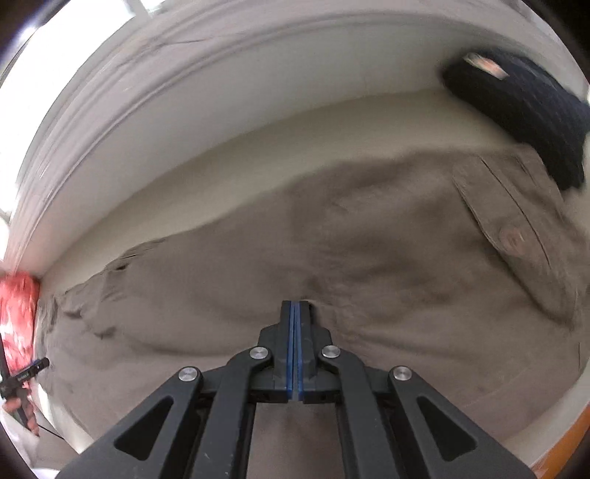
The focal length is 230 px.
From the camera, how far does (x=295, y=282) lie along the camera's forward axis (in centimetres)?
13.8

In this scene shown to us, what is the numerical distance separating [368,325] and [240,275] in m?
0.092

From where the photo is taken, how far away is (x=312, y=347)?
84 mm

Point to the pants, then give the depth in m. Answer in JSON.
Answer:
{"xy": [369, 257], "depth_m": 0.128}

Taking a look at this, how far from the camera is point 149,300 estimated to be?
169 millimetres

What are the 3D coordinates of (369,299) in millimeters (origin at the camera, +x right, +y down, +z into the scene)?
(42, 28, 120)

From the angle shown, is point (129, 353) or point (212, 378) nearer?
point (212, 378)

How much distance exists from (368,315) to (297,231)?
7.3 centimetres

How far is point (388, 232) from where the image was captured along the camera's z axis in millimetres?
128

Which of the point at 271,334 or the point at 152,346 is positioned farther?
the point at 152,346

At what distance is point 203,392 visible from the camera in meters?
0.061

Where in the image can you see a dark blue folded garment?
(523, 118)

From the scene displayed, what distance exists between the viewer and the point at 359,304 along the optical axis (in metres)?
0.120

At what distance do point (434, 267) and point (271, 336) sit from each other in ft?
0.325

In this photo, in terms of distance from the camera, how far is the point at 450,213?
0.124 metres

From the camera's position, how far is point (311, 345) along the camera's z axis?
0.085 metres

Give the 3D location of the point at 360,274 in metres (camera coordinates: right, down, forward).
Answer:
(0.038, 0.015, 0.127)

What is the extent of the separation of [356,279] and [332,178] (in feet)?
0.259

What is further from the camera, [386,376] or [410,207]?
[410,207]
